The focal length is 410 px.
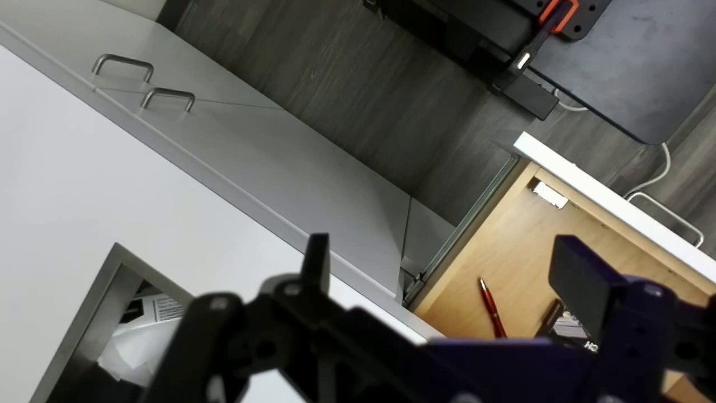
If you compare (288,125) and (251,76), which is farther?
(251,76)

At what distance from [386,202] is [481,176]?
44.2 cm

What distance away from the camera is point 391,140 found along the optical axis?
1.27 m

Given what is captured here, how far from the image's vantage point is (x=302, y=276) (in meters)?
0.12

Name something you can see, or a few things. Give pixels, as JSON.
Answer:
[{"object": "black box", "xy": [569, 327]}]

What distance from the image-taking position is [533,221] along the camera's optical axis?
0.55 meters

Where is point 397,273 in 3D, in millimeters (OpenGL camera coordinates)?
(51, -99, -573)

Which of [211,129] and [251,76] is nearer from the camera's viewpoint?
[211,129]

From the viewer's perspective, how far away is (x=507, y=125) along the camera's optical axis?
1.22m

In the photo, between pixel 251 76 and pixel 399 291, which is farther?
pixel 251 76

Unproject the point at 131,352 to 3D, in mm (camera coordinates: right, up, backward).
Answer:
(-284, -185, -507)

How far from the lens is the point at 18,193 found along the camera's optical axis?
1.614 feet

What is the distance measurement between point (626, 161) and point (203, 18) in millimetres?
1346

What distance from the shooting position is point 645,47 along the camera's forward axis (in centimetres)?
49.5

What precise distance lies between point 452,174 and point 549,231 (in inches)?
28.31

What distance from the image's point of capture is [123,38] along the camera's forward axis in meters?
0.79

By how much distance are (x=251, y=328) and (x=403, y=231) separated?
0.70 meters

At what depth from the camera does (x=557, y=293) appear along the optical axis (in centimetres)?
15.3
